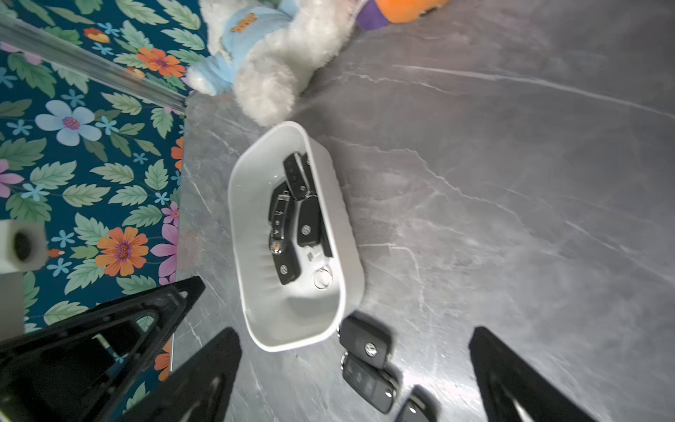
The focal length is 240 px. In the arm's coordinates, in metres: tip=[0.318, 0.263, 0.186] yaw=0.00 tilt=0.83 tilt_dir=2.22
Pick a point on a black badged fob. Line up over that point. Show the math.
Black badged fob: pixel (308, 233)
Spot straight below the gripper: (442, 287)
Gap right in the picture: about -0.154 m
Gap up in the picture: about 0.053 m
Picture right, in the arm's axes = (cos(yaw), sin(yaw)) = (cos(0.00), sin(0.00)) = (1.000, 0.000)
Picture up, in the arm's axes = (-sin(yaw), cos(yaw)) = (0.000, 1.000)
Move = gap right * picture right + gap up * picture up = -0.154 * (1.000, 0.000) + 0.053 * (0.000, 1.000) = (-0.154, 0.053) m
New position = tip + move = (0.318, 0.263) + (-0.154, 0.053) = (0.164, 0.316) m
Distance to move = sqrt((-0.154)^2 + 0.053^2) = 0.163 m
Lined up to begin with (within 0.02 m)? 0.163 >= 0.02, so no
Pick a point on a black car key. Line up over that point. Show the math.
Black car key: pixel (371, 383)
Spot straight below the gripper: (442, 287)
Gap right in the picture: about -0.073 m
Gap up in the picture: about -0.096 m
Picture right, in the arm's axes = (cos(yaw), sin(yaw)) = (cos(0.00), sin(0.00)) = (1.000, 0.000)
Picture up, in the arm's axes = (-sin(yaw), cos(yaw)) = (0.000, 1.000)
Move = gap right * picture right + gap up * picture up = -0.073 * (1.000, 0.000) + (-0.096) * (0.000, 1.000) = (-0.073, -0.096) m
New position = tip + move = (0.318, 0.263) + (-0.073, -0.096) = (0.245, 0.167) m
Distance to move = sqrt((-0.073)^2 + (-0.096)^2) = 0.121 m
Lined up to begin with (within 0.02 m)? 0.121 >= 0.02, so no
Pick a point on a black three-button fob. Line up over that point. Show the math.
Black three-button fob: pixel (416, 408)
Spot straight below the gripper: (442, 287)
Gap right in the picture: about -0.027 m
Gap up in the picture: about -0.106 m
Picture right, in the arm's axes = (cos(yaw), sin(yaw)) = (cos(0.00), sin(0.00)) = (1.000, 0.000)
Picture up, in the arm's axes = (-sin(yaw), cos(yaw)) = (0.000, 1.000)
Move = gap right * picture right + gap up * picture up = -0.027 * (1.000, 0.000) + (-0.106) * (0.000, 1.000) = (-0.027, -0.106) m
New position = tip + move = (0.318, 0.263) + (-0.027, -0.106) = (0.291, 0.157) m
Distance to move = sqrt((-0.027)^2 + (-0.106)^2) = 0.109 m
Lined up to begin with (within 0.02 m)? 0.109 >= 0.02, so no
